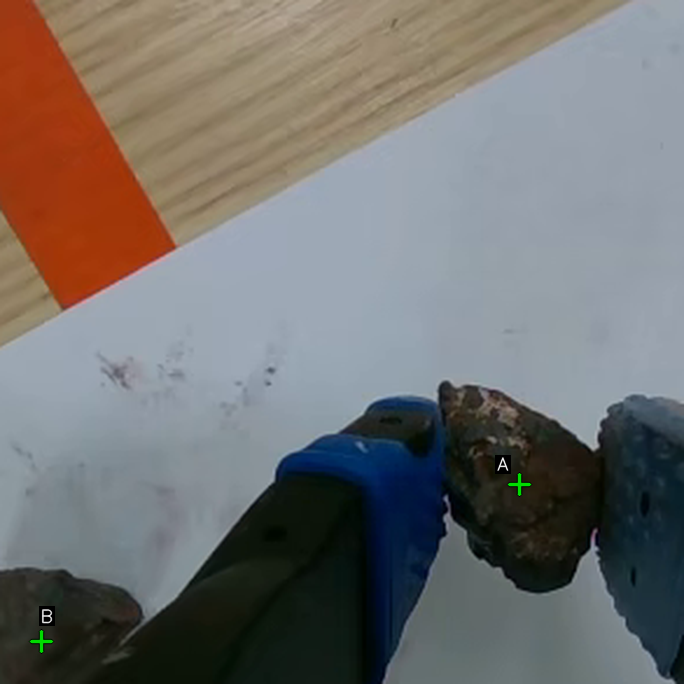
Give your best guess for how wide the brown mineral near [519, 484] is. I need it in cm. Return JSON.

{"estimate_cm": 2.3}

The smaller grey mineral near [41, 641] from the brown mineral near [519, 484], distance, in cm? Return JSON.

{"estimate_cm": 7.1}

